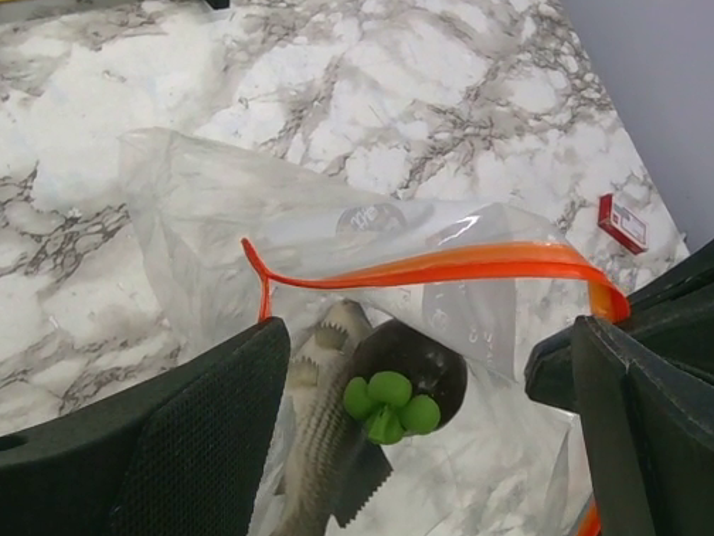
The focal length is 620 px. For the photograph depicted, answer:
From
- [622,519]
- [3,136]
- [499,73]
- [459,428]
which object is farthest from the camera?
[499,73]

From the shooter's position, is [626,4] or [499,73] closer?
[499,73]

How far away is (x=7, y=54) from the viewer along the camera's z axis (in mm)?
355

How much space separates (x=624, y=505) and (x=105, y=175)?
33.6cm

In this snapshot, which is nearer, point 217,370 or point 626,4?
point 217,370

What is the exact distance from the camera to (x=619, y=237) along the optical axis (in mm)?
622

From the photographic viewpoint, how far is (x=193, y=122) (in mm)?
402

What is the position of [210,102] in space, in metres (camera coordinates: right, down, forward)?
(-0.092, -0.106, 0.411)

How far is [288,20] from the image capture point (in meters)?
0.462

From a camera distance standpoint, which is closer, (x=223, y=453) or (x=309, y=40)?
(x=223, y=453)

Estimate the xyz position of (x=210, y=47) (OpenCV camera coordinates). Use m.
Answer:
(-0.095, -0.146, 0.421)

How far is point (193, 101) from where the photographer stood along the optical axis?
0.405 meters

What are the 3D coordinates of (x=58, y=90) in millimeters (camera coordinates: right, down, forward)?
(-161, -98, 365)

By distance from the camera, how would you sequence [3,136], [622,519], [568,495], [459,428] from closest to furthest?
1. [622,519]
2. [3,136]
3. [459,428]
4. [568,495]

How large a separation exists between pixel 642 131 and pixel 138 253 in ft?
2.052

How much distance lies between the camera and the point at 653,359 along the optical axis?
0.343 ft

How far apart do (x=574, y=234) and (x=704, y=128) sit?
0.251 metres

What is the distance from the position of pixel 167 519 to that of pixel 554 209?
54.7 centimetres

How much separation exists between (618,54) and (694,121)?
12.4 cm

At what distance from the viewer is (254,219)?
400 millimetres

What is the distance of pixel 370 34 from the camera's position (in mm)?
504

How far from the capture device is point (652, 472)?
0.283 feet

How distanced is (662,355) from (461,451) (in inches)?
12.20
